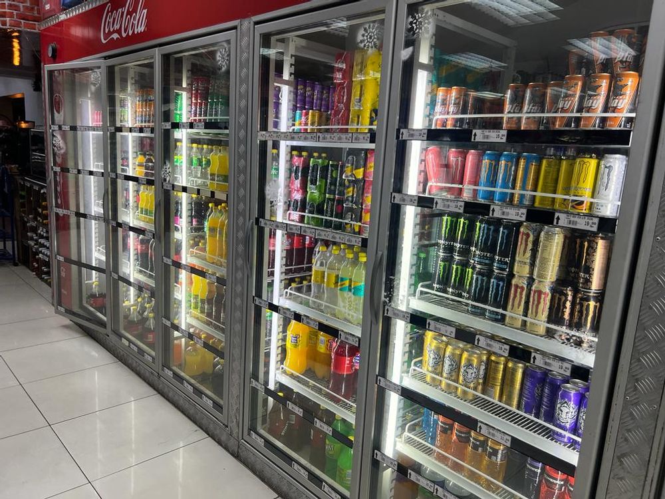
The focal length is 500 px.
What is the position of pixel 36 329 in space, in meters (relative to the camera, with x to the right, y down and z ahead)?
(-2.80, 0.76, 4.73)

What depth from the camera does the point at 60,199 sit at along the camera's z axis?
4578mm

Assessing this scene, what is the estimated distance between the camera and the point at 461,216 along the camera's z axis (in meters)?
1.96

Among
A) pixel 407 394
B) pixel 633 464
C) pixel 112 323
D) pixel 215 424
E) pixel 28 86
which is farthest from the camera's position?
pixel 28 86

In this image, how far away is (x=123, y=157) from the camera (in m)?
4.05

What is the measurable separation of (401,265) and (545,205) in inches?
23.4

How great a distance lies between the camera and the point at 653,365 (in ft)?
4.47

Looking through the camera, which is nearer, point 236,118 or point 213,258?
point 236,118

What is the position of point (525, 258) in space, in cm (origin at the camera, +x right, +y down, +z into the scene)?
(67, 3, 175)

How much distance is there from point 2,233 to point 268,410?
22.4ft

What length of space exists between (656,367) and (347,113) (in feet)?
5.25

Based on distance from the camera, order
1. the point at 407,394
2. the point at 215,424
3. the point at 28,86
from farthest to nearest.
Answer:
1. the point at 28,86
2. the point at 215,424
3. the point at 407,394

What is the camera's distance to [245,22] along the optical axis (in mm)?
2488

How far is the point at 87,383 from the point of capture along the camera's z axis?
3701mm

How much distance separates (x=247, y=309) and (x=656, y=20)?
2122 millimetres

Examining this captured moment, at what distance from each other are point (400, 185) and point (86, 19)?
336 centimetres

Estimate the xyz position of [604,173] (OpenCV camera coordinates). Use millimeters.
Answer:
(832, -231, 1532)

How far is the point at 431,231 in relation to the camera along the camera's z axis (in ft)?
6.93

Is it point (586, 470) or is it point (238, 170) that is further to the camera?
point (238, 170)

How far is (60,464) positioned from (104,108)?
242cm

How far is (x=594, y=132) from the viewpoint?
1434mm

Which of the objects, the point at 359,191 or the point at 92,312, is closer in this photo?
the point at 359,191

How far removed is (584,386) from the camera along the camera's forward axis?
5.52ft
